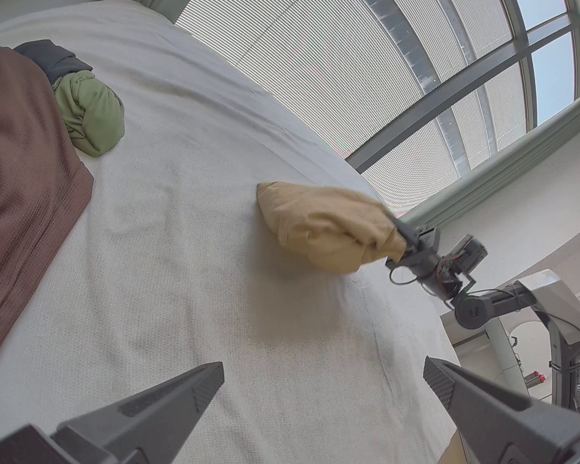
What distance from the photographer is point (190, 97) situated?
40.3 centimetres

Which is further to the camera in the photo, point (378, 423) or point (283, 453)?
point (378, 423)

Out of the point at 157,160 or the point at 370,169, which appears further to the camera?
the point at 370,169

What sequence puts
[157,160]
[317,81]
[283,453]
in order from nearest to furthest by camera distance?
1. [283,453]
2. [157,160]
3. [317,81]

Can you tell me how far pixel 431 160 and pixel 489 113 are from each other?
0.61 metres

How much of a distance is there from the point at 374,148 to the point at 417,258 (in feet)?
4.08

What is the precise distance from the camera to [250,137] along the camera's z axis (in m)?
0.49

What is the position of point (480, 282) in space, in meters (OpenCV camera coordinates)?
(1.649, 0.406, 1.386)

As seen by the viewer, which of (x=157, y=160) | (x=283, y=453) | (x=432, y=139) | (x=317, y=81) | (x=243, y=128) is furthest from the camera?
(x=432, y=139)

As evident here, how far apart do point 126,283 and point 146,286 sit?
18 millimetres

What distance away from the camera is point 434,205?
1.58 meters

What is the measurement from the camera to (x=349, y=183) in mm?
965

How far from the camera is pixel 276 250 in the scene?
331mm

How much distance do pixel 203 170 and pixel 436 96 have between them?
1543 mm

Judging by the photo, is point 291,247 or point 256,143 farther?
point 256,143

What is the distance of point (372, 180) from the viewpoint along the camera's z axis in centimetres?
151.7

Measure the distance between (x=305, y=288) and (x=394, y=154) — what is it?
1.42m

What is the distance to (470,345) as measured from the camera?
1.59 m

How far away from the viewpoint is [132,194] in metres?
0.21

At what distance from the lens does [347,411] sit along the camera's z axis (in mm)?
222

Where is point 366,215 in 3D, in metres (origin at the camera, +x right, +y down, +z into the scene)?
(0.110, -0.026, 0.297)

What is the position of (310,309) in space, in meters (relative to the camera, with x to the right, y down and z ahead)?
(0.030, 0.115, 0.305)

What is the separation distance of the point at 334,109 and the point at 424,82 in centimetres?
63.2
